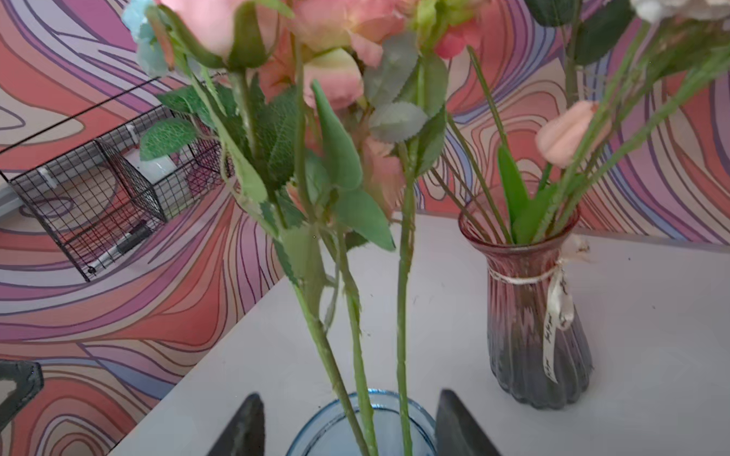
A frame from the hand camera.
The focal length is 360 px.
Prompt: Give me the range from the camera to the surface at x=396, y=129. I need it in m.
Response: The surface at x=396, y=129 appears at a camera distance of 0.182m.

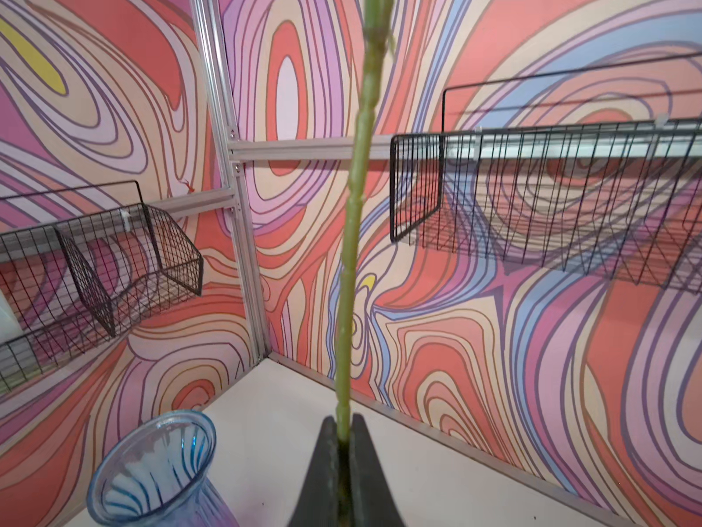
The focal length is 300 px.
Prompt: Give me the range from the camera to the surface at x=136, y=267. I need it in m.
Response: The surface at x=136, y=267 appears at a camera distance of 0.485m.

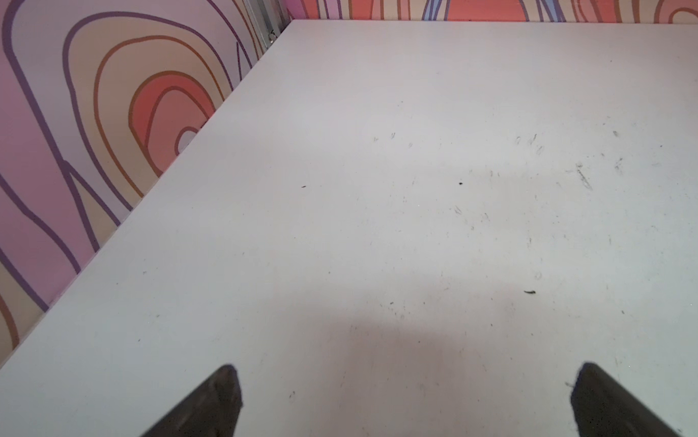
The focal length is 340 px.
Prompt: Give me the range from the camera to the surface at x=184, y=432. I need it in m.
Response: The surface at x=184, y=432 appears at a camera distance of 0.086m.

